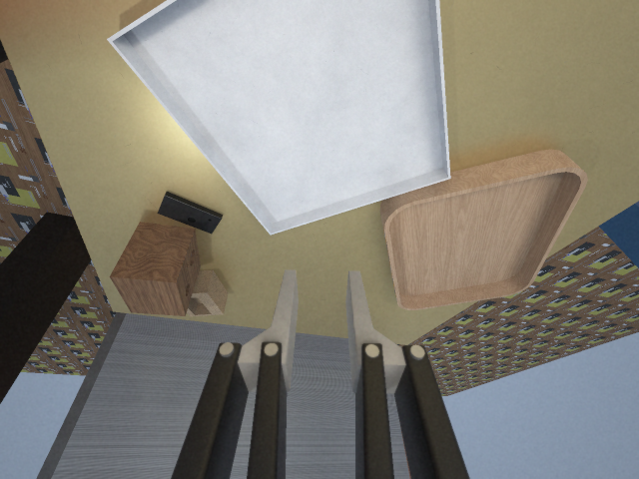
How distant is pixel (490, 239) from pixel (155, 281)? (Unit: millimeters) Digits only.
510
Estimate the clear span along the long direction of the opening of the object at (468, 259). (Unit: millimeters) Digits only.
301
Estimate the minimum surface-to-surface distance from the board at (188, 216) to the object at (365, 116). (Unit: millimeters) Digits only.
55
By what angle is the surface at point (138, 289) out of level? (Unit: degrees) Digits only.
0
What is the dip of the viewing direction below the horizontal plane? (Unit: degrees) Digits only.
41
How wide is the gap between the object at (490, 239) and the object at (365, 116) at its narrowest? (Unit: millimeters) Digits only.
5
